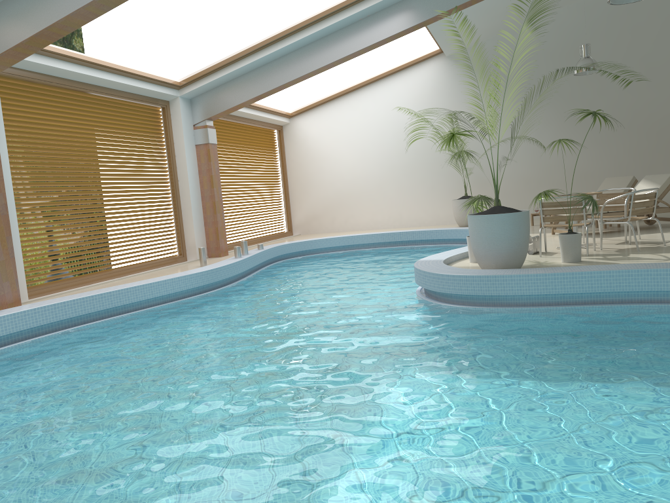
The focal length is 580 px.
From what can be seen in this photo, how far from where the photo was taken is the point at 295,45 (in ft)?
33.1

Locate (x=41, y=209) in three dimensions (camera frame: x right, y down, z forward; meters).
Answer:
(-4.13, -0.58, 8.17)

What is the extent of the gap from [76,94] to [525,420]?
27.3ft

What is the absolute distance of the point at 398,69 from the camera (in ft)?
47.8

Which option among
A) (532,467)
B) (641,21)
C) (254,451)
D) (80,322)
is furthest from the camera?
(641,21)

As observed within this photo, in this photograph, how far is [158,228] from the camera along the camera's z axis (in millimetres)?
10712

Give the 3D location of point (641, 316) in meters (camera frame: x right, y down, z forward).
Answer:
(2.60, 0.55, 4.93)

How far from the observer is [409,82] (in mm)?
14653

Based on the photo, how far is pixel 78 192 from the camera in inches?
348

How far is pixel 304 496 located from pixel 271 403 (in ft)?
3.93

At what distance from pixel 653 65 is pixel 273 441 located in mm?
13421

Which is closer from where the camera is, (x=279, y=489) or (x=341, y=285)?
(x=279, y=489)

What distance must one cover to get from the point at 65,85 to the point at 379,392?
23.3 ft

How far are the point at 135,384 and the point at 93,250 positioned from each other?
5.41m

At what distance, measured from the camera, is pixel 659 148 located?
43.0ft

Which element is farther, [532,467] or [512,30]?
[512,30]

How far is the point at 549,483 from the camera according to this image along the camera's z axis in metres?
2.37

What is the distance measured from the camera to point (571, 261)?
654 centimetres

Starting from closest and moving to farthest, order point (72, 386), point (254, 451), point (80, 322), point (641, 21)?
point (254, 451)
point (72, 386)
point (80, 322)
point (641, 21)

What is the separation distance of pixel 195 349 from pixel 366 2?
6.77 m

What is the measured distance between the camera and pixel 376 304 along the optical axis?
21.2 ft

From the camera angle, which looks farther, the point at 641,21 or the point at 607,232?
the point at 641,21

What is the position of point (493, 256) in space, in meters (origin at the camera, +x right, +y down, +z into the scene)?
(1.68, 0.05, 6.18)
